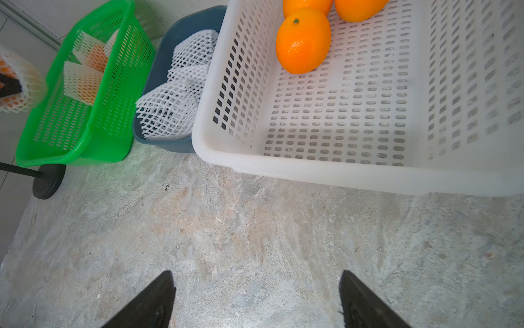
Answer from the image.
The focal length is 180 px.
### Suppose the left side of the image were blacked out. Would the part of the white basket near (410, 100) be hidden?
A: no
B: yes
A

### If a grasp were aimed at the exact centre of this view, on which side of the gripper would the white basket near (410, 100) be, left or right?
A: left
B: right
B

